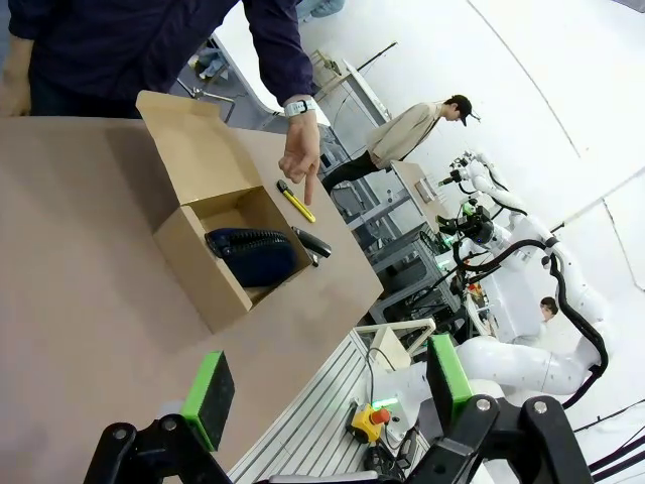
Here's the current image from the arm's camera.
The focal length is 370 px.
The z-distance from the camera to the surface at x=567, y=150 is 3.3 m.
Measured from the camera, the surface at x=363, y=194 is 4.3 m away.
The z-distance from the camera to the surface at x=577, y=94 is 3.1 m.
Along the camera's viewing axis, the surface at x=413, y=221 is 4.1 m out.
